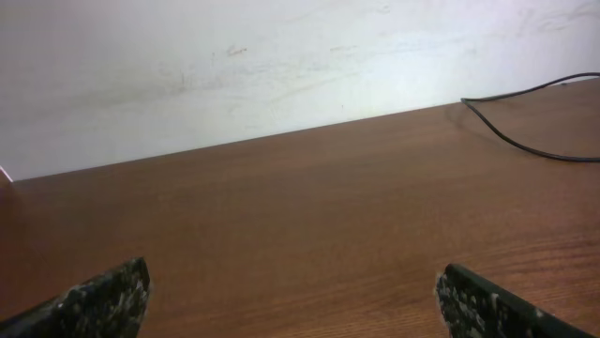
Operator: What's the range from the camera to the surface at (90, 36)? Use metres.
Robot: Depth: 0.515 metres.
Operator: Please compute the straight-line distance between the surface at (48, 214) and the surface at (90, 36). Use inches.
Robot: ~12.1 inches
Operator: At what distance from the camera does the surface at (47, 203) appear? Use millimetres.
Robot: That's 526 millimetres.
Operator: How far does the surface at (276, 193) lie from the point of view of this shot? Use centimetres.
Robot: 44.6 centimetres or so.
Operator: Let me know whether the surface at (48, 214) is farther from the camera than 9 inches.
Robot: Yes
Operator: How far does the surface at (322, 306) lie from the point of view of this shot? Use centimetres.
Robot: About 27.7 centimetres.
